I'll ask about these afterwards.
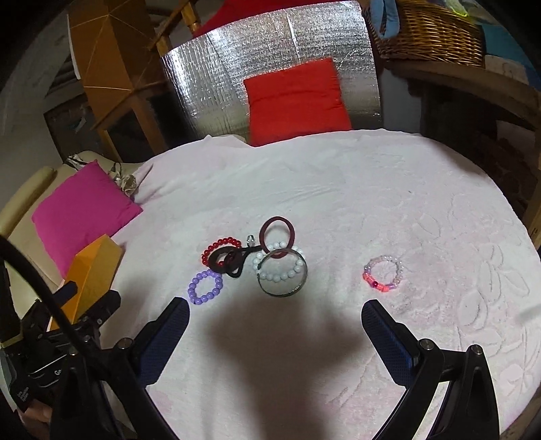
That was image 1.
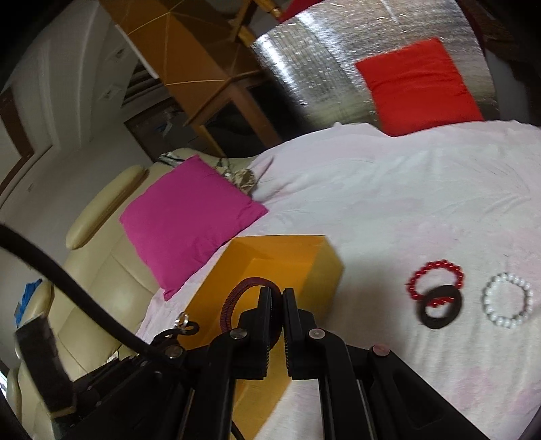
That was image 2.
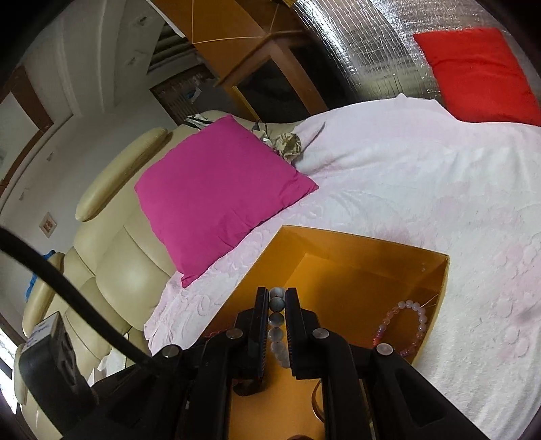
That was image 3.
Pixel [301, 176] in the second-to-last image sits 0.58m from the camera.
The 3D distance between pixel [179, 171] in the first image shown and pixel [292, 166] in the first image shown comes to 0.41m.
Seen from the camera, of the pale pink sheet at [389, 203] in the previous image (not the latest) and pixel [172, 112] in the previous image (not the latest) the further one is pixel [172, 112] in the previous image (not the latest).
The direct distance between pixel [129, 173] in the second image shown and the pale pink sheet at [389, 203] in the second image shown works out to 0.99m.
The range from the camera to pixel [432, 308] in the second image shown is 0.16m.
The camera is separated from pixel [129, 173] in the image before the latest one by 0.75m.
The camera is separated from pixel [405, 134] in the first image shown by 0.48m.
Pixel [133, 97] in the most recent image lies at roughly 2.78m from the camera.
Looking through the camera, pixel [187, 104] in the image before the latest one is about 0.88m away.
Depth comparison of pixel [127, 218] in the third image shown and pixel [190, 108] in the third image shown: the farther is pixel [190, 108] in the third image shown.
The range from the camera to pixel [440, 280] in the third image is 0.13m.
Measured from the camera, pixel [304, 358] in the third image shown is 0.07m away.
